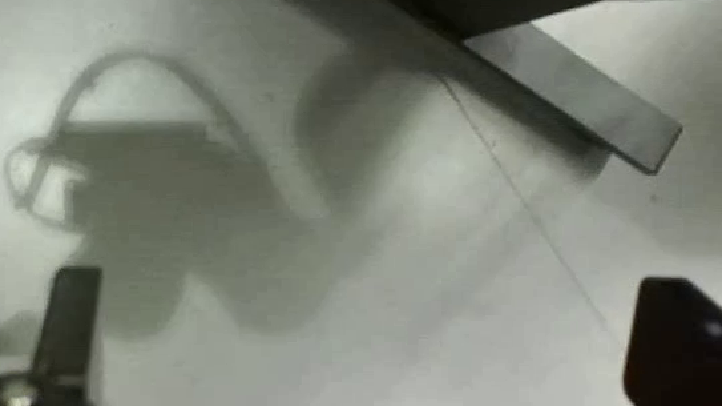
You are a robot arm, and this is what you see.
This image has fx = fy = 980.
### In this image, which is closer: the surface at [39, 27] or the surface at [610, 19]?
the surface at [39, 27]

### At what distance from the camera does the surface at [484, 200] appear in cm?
120.6 cm

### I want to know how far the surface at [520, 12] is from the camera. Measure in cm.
93.3 cm

